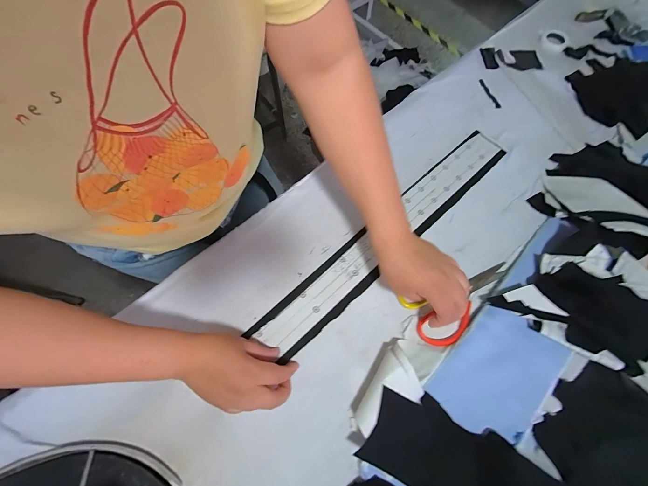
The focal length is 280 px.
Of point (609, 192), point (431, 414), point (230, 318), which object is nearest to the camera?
point (431, 414)

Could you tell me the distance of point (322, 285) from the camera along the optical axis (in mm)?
415

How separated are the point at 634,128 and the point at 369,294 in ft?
2.061

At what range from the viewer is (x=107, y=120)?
0.179 metres

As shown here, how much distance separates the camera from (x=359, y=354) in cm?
37.8

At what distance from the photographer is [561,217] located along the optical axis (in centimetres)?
44.4

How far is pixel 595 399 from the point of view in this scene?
1.208ft

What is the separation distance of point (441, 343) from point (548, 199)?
12.41 inches

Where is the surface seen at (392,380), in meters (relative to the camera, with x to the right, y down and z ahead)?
(0.082, 0.165, 0.332)

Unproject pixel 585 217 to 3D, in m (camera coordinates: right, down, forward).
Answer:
(0.389, -0.038, 0.412)

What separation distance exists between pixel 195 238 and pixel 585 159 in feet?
2.143

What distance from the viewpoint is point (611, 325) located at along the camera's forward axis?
0.337 m

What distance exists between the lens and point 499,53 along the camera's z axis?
600 mm

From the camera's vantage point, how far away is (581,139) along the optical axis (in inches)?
20.84

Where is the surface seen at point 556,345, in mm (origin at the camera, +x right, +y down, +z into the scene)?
(311, 137, 371)

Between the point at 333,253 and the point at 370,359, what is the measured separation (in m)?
0.162

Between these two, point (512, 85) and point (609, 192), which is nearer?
point (609, 192)

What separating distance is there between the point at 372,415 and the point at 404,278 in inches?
6.34

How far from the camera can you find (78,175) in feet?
0.603

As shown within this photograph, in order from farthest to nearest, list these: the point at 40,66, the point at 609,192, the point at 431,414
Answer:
the point at 609,192 > the point at 431,414 > the point at 40,66

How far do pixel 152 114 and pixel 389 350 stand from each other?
13.53 inches

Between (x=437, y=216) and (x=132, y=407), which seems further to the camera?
(x=437, y=216)

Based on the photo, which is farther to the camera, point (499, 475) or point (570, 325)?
point (570, 325)
